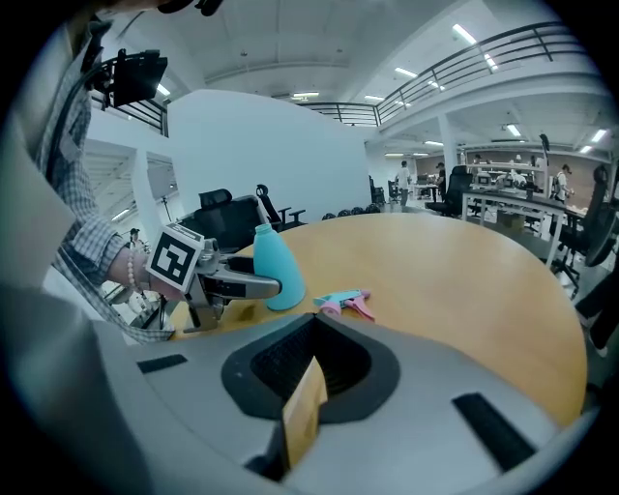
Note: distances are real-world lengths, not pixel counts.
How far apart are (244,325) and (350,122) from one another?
5654 mm

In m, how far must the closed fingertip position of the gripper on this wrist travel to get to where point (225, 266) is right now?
0.147

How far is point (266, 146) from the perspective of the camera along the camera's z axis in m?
2.217

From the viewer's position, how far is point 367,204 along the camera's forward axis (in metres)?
3.149

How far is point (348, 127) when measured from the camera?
2542 millimetres

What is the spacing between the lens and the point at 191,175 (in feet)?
6.448

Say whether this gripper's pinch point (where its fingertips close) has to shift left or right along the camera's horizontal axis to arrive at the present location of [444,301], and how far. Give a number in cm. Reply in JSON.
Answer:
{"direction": "right", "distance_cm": 20.7}

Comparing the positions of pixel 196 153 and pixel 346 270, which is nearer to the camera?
pixel 346 270

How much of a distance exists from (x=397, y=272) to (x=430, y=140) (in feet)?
22.145

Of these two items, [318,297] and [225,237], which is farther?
[225,237]

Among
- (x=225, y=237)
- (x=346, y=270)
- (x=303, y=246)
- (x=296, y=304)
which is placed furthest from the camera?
(x=225, y=237)

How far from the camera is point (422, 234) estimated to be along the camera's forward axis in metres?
0.409

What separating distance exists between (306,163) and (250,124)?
123.6cm

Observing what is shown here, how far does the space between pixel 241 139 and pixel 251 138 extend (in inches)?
7.31

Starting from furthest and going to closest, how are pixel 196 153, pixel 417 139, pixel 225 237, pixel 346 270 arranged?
pixel 417 139 > pixel 196 153 > pixel 225 237 > pixel 346 270

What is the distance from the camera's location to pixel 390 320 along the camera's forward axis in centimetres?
17.2

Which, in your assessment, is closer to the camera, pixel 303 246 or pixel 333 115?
pixel 303 246

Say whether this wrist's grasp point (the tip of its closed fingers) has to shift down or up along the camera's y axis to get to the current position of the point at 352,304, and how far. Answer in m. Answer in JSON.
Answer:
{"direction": "down", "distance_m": 0.033}

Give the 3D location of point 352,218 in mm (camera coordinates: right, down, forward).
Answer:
(209, -128, 764)

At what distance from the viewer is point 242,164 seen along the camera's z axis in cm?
218.8

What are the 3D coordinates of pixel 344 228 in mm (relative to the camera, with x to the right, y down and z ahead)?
(135, -61, 623)

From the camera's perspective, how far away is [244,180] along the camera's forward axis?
2.278 metres

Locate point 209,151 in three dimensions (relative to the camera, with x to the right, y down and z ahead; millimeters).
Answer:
(-1791, -1570, 1936)

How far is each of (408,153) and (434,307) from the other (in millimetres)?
7343

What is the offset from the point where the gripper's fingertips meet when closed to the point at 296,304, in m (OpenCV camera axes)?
(-0.022, 0.050, 0.126)

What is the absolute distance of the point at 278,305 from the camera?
22.2 centimetres

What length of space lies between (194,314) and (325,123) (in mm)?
3347
